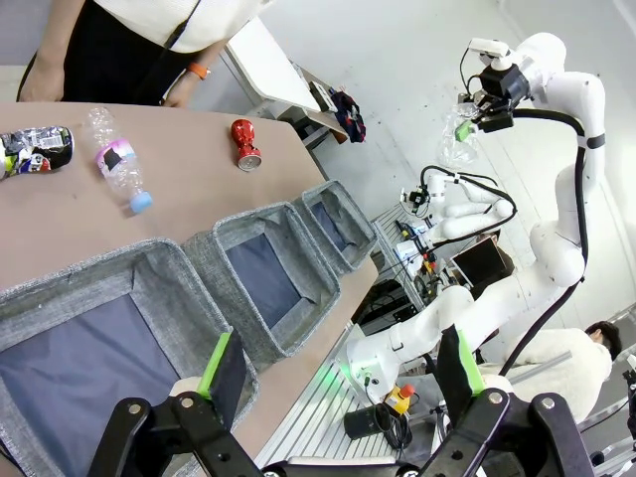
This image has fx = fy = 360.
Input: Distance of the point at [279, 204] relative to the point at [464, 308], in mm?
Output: approximately 554 mm
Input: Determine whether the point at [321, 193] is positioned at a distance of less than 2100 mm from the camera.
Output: yes
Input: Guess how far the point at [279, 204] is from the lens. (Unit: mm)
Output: approximately 680 mm
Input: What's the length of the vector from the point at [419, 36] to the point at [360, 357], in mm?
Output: approximately 3325 mm
